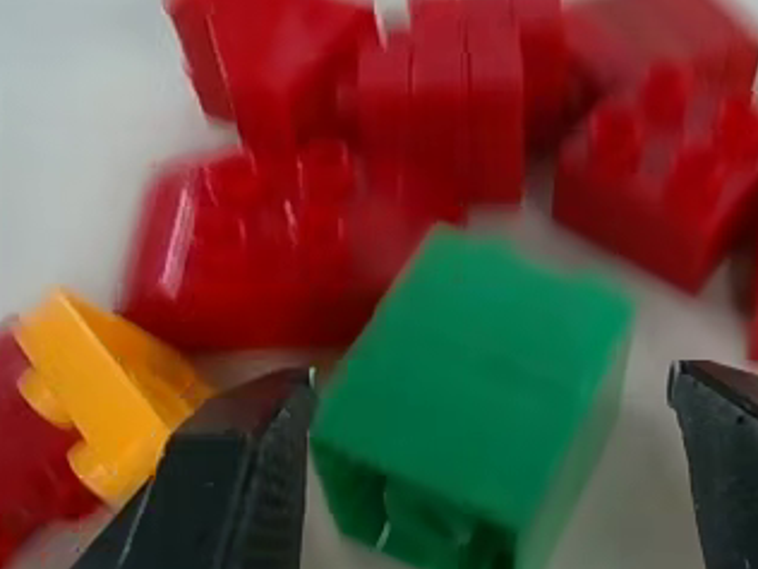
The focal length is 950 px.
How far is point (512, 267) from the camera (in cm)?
12.5
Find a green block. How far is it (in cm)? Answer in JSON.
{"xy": [476, 409], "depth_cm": 11.4}
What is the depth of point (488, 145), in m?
0.158
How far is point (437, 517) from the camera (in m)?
0.113
